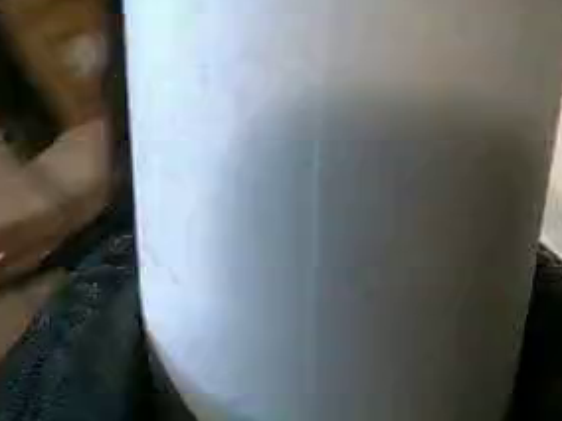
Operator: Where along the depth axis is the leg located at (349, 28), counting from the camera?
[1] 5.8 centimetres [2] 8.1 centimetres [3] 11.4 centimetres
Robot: [1] 5.8 centimetres
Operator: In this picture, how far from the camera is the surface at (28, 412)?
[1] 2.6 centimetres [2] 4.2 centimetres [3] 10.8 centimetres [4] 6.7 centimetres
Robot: [4] 6.7 centimetres
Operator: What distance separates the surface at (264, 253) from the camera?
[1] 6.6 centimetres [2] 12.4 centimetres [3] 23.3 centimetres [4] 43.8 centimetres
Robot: [1] 6.6 centimetres
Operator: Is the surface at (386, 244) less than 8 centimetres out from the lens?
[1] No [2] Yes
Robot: [2] Yes
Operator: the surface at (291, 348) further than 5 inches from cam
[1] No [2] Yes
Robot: [1] No
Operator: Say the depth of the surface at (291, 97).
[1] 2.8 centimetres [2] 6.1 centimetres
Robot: [2] 6.1 centimetres
